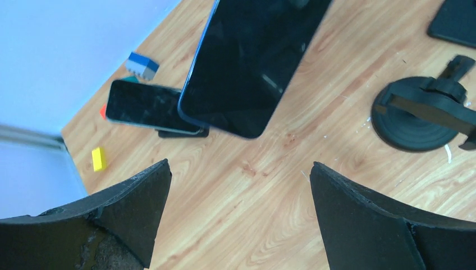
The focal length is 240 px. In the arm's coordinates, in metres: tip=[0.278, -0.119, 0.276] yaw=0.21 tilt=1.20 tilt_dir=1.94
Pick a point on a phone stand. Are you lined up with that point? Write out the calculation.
Phone stand: pixel (417, 115)
Spot straight below the gripper: (302, 190)
Gap right in the picture ~ 0.124 m
Gap up in the picture ~ 0.051 m
Picture right, in the arm's axes = (cos(yaw), sin(yaw)) = (cos(0.21), sin(0.21)) = (0.978, 0.208)
Picture up, in the arm's axes = (-sin(yaw), cos(yaw)) = (-0.208, 0.978)
Move = gap right * picture right + gap up * picture up = 0.124 * (0.978, 0.208) + 0.051 * (-0.208, 0.978) = (0.111, 0.076) m
Target = tip + move = (0.278, -0.119) + (0.111, 0.076) = (0.389, -0.043) m
Distance to move = sqrt(0.111**2 + 0.076**2) = 0.135 m
Lined up (within 0.02 m)? 0.135 >= 0.02, so no
